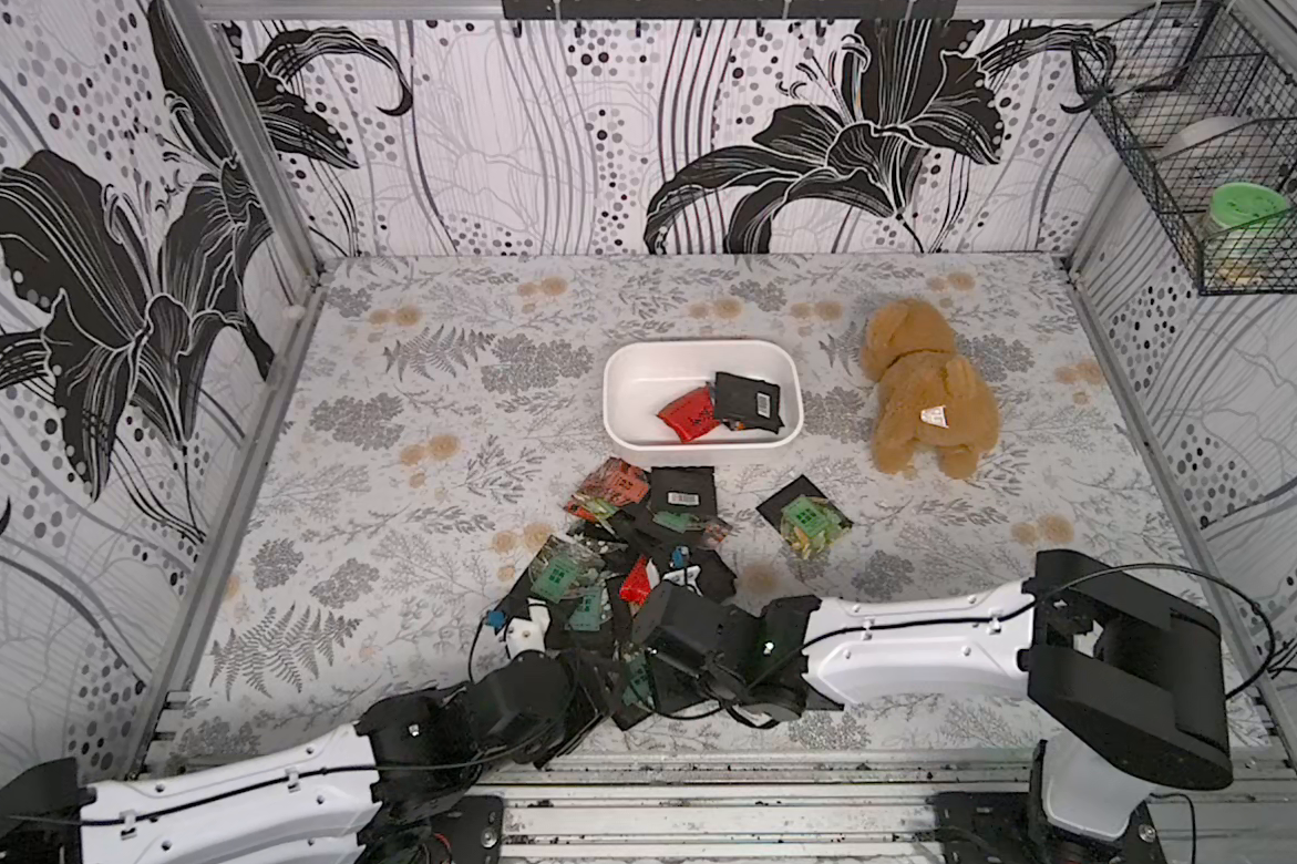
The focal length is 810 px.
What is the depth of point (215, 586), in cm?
94.4
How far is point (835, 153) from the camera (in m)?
1.130
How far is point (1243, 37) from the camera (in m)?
0.876
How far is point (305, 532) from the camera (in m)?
0.963
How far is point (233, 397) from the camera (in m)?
1.069
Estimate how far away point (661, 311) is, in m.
1.179
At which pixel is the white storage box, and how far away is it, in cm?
(638, 378), 107.3 cm
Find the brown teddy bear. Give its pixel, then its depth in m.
(926, 396), 0.917 m
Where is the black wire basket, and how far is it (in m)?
(1266, 172), 0.913 m
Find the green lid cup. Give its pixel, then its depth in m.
(1243, 228), 0.729 m
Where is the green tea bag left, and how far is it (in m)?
(566, 571), 0.917 m
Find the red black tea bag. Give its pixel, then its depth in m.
(614, 485), 0.968 m
